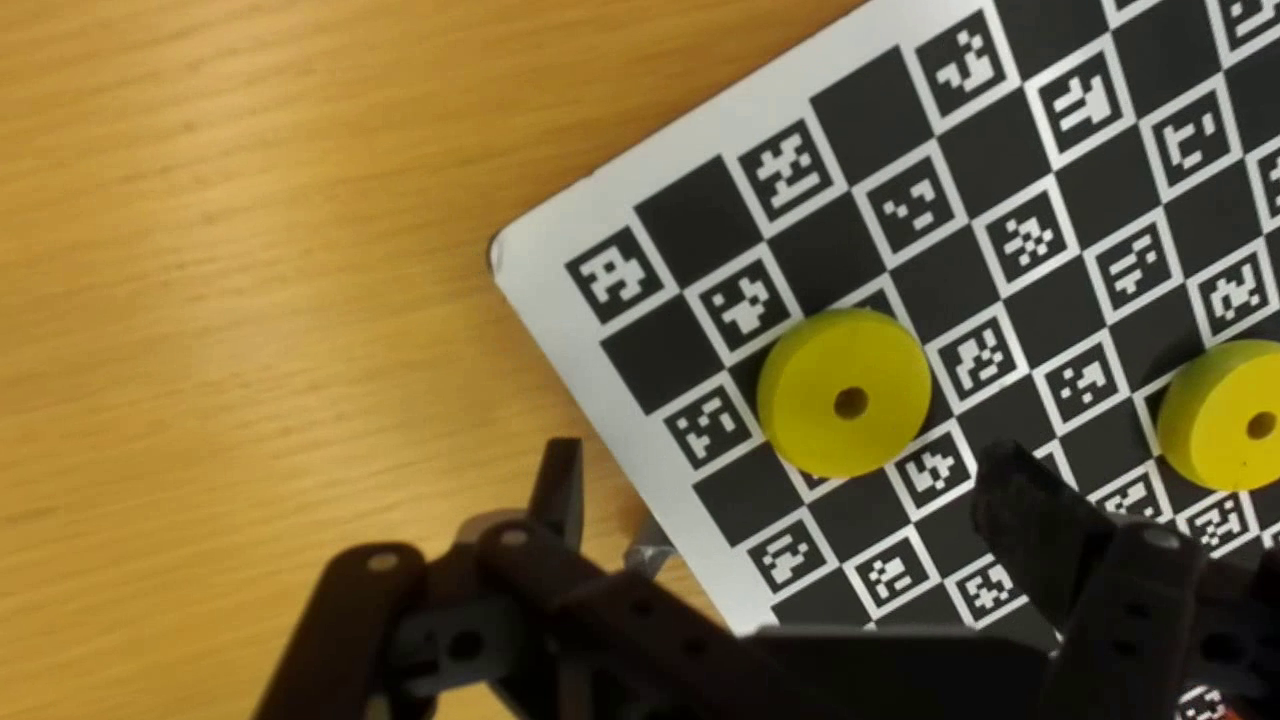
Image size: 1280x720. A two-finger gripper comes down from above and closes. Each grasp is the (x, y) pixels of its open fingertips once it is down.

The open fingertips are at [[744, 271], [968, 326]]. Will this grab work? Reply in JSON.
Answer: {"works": false, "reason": "slips"}

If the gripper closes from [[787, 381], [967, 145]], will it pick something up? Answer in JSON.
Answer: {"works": false, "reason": "finger_hits_object"}

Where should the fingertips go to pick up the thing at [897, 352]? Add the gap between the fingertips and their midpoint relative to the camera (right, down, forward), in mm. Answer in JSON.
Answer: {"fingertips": [[743, 485], [931, 281]], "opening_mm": 60, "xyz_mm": [42, 5, 160]}

